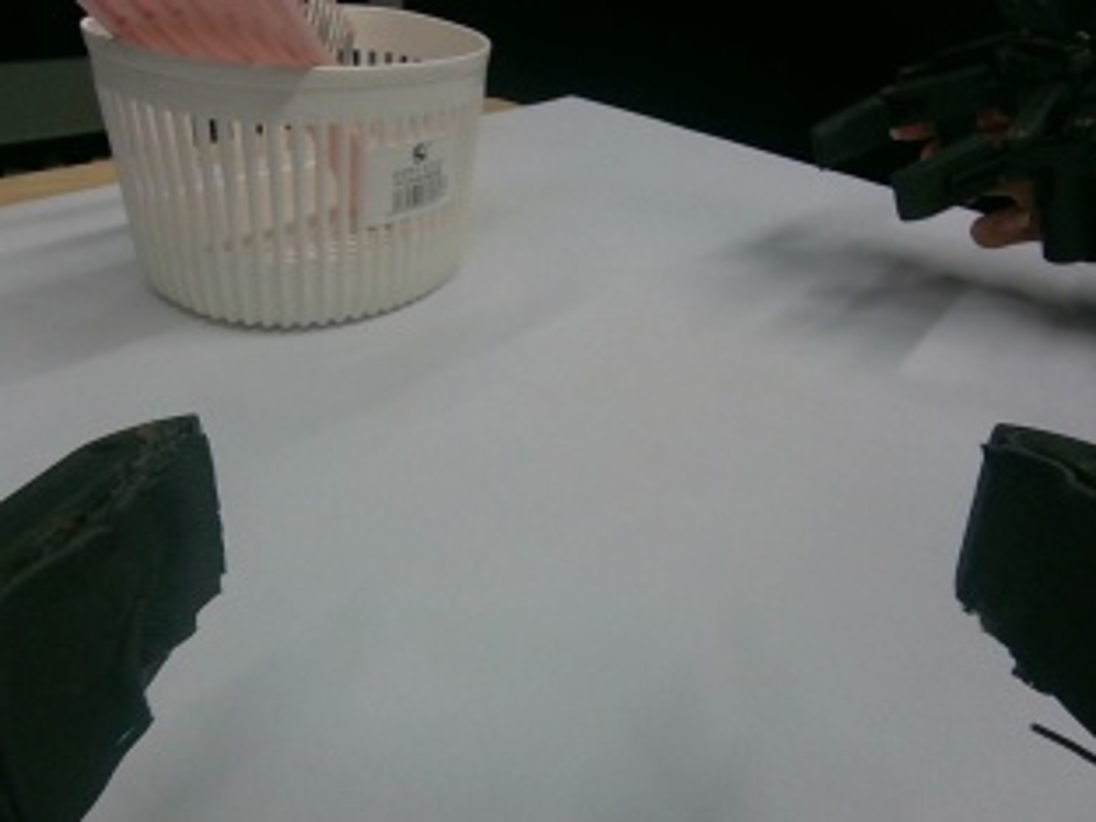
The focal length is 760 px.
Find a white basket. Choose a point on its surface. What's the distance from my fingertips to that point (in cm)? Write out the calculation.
Where the fingertips would meet: pixel (579, 470), depth ~ 11.4 cm
White basket: pixel (295, 169), depth ~ 26.7 cm
Forward = object depth - fingertip depth = 26.7 - 11.4 = 15.3 cm
Right of the fingertips ~ -8.7 cm
Down from the fingertips ~ -9.6 cm
Distance = sqrt(forward**2 + right**2 + down**2) = sqrt(15.3**2 + (-8.7)**2 + (-9.6)**2) = 20.0 cm
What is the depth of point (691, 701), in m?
0.19
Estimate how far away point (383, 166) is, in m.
0.28
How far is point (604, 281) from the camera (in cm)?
38.3
